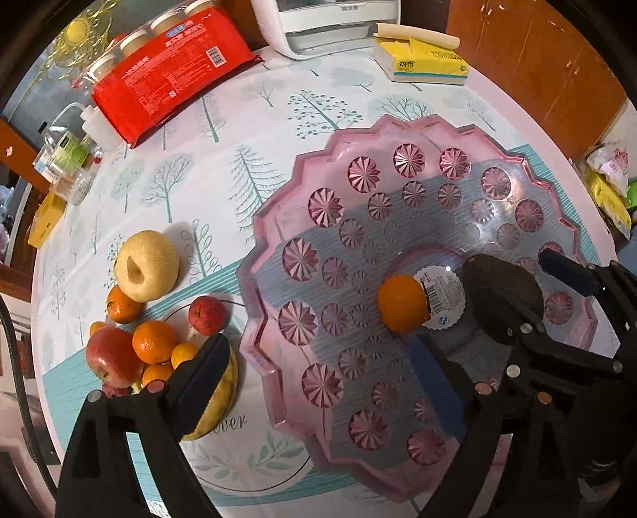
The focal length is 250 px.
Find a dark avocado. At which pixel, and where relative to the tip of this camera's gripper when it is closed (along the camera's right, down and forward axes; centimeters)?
(502, 285), offset (11.3, -2.6, -1.2)

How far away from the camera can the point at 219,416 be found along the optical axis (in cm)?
16.3

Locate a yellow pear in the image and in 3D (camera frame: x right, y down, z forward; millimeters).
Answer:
(145, 265), at (-152, -5, 179)

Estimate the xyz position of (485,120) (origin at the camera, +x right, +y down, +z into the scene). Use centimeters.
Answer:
(24.3, -21.6, 24.1)

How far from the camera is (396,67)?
251 mm

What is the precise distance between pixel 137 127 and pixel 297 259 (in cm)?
40.3

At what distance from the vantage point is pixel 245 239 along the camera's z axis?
0.23m

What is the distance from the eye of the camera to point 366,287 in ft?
0.63

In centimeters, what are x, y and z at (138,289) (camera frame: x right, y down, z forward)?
(-16.5, 1.7, 18.2)

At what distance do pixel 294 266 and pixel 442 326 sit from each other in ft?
0.42

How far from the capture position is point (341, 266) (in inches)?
7.26

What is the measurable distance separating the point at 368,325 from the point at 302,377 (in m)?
0.07

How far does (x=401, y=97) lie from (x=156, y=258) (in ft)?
1.17

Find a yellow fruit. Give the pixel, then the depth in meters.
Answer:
(222, 402), 0.164 meters

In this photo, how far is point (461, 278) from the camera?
18.6cm

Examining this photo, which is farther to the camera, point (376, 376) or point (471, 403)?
point (376, 376)

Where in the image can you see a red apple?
(111, 354)

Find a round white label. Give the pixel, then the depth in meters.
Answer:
[443,296], 0.184 meters

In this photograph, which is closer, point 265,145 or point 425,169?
point 425,169

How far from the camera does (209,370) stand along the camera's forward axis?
88mm

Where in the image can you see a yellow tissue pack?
[421, 59]

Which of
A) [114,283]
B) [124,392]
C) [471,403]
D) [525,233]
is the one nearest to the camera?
[471,403]

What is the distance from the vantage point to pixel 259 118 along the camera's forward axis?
0.28 m
